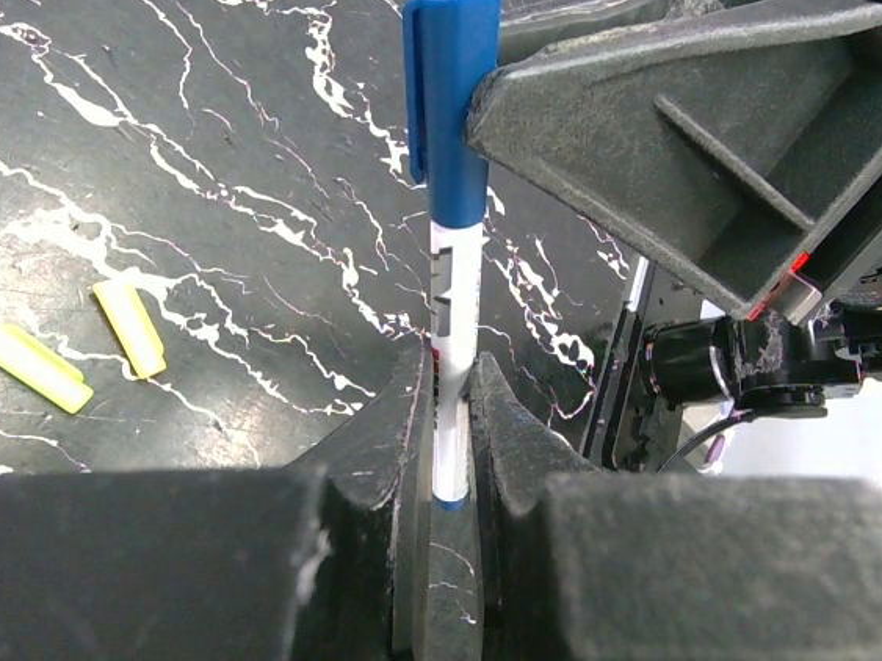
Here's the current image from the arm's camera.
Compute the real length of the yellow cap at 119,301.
41 mm
